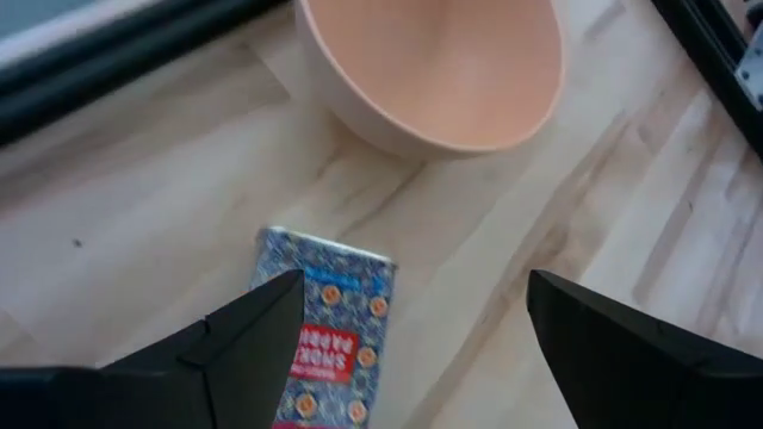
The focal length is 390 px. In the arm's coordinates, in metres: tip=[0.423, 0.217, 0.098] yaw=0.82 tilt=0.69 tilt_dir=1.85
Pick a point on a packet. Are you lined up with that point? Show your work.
Packet: at (324, 346)
Going straight down, the gripper lands at: (350, 293)
Gap right in the image ~ -0.011 m
Gap up in the image ~ -0.022 m
Image right, in the arm's axes = (cos(yaw), sin(yaw)) = (cos(0.82), sin(0.82)) = (0.682, 0.731)
Image up, in the arm's axes = (-sin(yaw), cos(yaw)) = (-0.731, 0.682)
Move = gap right * image right + gap up * image up = -0.011 * (0.682, 0.731) + (-0.022) * (-0.731, 0.682) = (0.009, -0.023) m
Target = tip + move = (0.423, 0.217) + (0.009, -0.023) = (0.432, 0.194) m
Distance to move = sqrt(0.009**2 + (-0.023)**2) = 0.025 m
Lined up (within 0.02 m)? 0.025 >= 0.02, so no
